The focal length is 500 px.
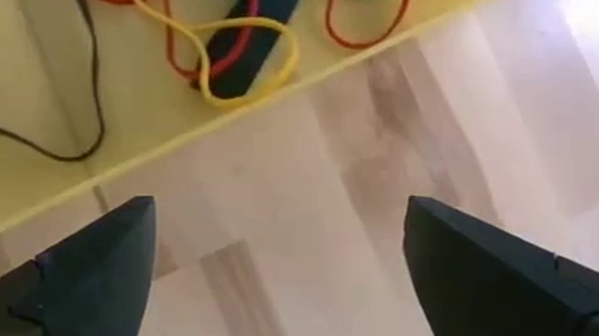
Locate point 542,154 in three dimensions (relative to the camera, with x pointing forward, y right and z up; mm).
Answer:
(228, 103, 6)

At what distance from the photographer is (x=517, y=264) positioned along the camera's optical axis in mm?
78

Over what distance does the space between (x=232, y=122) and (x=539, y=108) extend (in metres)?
0.14

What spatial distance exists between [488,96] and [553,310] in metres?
0.17

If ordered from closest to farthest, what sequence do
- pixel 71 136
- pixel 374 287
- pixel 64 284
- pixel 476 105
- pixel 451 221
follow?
pixel 64 284
pixel 451 221
pixel 71 136
pixel 374 287
pixel 476 105

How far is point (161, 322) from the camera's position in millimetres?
173

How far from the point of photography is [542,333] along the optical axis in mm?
71

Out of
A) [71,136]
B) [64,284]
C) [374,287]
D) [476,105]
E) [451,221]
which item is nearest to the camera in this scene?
[64,284]

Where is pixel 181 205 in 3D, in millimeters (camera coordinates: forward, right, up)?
(179, -43, -14)

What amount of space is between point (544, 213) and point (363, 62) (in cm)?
10.1

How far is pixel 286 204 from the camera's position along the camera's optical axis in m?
0.19

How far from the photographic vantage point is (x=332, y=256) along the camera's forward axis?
0.20 m

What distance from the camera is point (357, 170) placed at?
0.659 ft

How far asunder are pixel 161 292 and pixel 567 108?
19.0 cm

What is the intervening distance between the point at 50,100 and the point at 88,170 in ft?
0.09

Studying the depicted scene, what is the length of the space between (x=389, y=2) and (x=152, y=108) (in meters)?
0.11

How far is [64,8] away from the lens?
17.0 centimetres

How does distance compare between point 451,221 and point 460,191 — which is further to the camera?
point 460,191

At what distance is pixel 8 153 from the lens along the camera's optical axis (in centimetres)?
16.1

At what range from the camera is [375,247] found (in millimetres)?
200

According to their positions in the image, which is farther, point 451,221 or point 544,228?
point 544,228

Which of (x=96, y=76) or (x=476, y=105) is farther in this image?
(x=476, y=105)

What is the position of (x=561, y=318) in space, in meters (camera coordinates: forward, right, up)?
(0.068, 0.033, -0.019)
